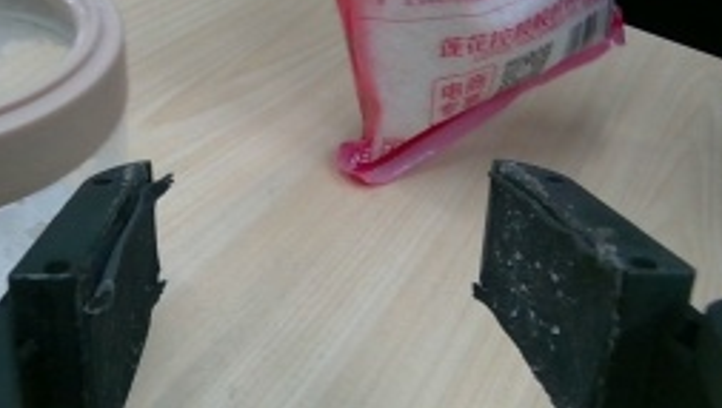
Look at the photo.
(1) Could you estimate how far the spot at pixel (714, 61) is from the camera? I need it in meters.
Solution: The camera is 0.390 m from the spot at pixel (714, 61).
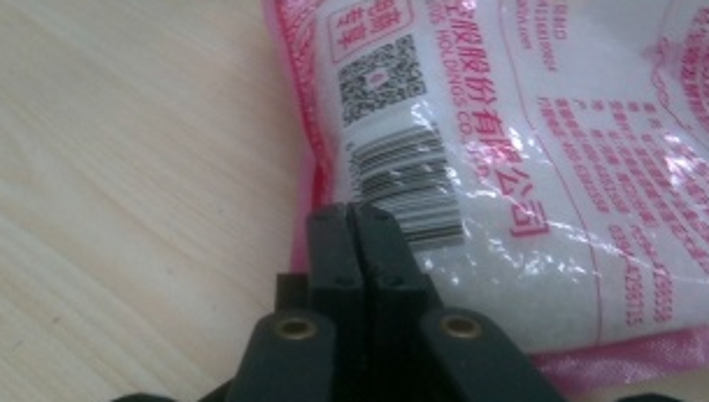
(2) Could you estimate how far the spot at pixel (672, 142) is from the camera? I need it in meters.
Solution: The camera is 0.136 m from the spot at pixel (672, 142).
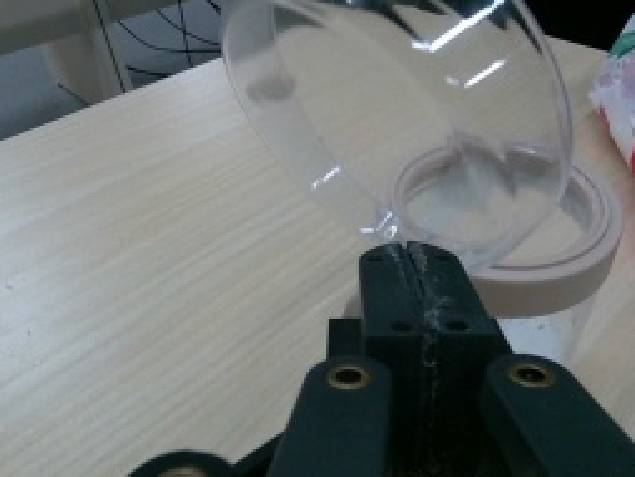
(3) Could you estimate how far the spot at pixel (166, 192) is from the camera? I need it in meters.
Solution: The camera is 0.353 m from the spot at pixel (166, 192).
